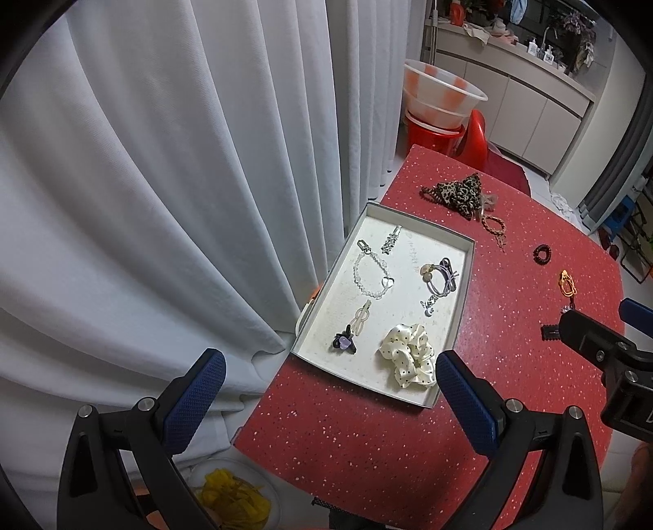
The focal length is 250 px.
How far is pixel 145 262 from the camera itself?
303 millimetres

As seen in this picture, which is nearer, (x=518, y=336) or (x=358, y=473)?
(x=358, y=473)

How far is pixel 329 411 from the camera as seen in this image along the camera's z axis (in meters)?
0.319

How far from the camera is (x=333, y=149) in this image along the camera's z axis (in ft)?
1.776

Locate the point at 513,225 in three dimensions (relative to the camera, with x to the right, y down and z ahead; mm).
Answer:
(409, -118, 443)

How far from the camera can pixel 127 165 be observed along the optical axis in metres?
0.181

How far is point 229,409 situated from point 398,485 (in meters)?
0.695

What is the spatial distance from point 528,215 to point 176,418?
27.38 inches

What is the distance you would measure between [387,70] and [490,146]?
1125 millimetres

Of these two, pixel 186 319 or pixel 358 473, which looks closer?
pixel 358 473

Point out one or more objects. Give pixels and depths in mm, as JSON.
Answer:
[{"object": "cream polka-dot scrunchie", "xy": [408, 360], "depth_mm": 291}, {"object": "shallow grey tray", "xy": [465, 285], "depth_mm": 359}]

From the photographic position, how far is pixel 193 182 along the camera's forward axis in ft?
0.957

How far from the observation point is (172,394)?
71 millimetres

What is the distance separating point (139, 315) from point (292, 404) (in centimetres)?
27.1

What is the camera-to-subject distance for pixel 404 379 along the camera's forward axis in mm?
298

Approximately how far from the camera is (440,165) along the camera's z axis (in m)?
0.535

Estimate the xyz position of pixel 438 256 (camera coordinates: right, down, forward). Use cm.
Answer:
(19.3, -3.9, 41.4)

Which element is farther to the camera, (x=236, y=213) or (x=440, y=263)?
(x=440, y=263)
